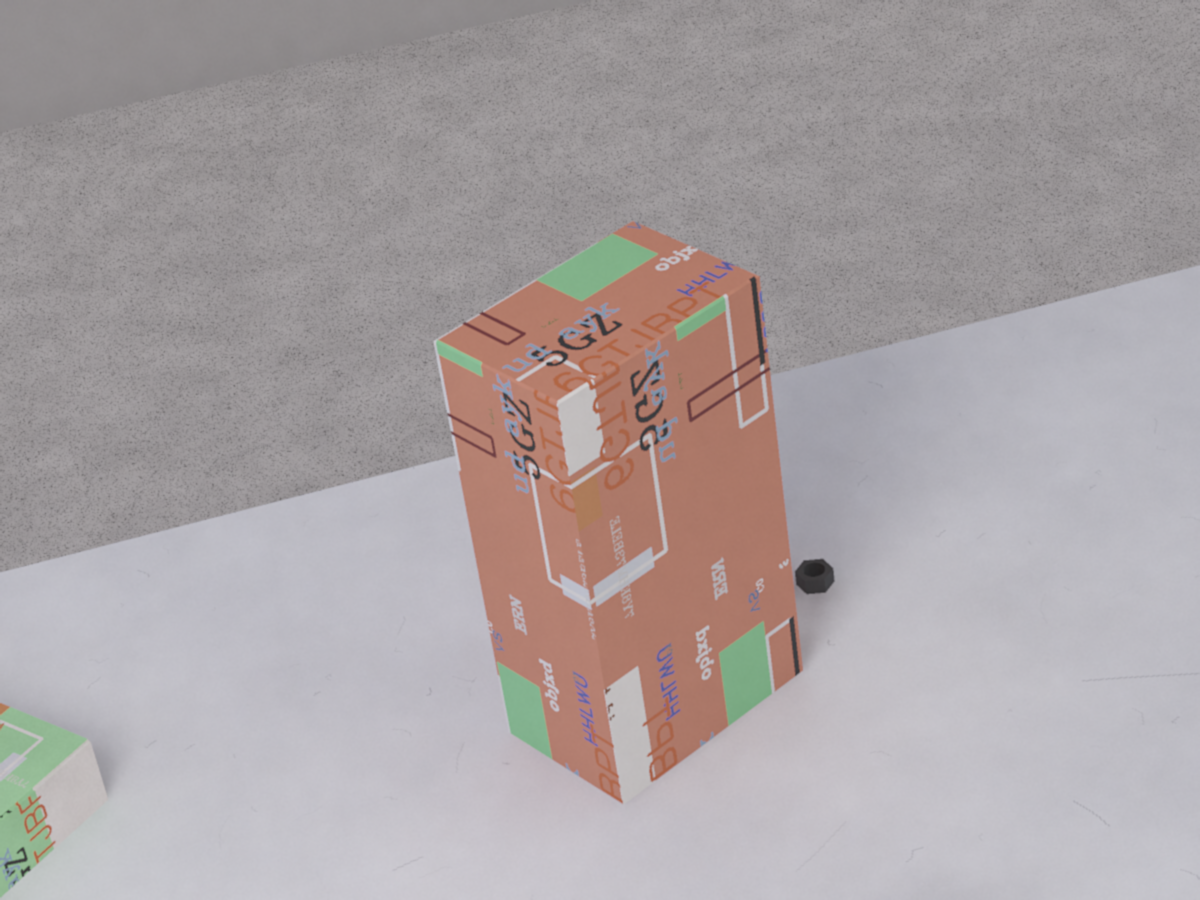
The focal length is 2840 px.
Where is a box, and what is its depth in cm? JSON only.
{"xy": [625, 504], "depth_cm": 93.6}
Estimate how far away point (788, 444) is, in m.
1.158
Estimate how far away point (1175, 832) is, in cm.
95.0
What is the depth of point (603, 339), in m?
0.921
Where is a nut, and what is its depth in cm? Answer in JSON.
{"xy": [814, 576], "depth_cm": 108.6}
